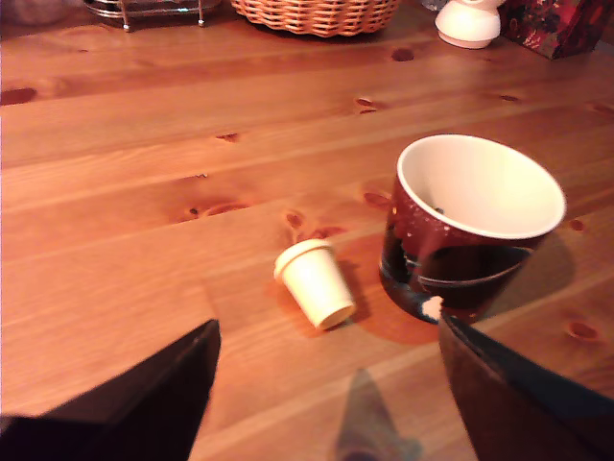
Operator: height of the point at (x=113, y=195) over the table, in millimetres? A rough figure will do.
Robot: 0 mm
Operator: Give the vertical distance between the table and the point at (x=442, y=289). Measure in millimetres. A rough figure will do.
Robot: 33 mm
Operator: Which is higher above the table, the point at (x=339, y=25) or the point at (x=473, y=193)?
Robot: The point at (x=473, y=193)
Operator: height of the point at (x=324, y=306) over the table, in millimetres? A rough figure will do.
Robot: 23 mm
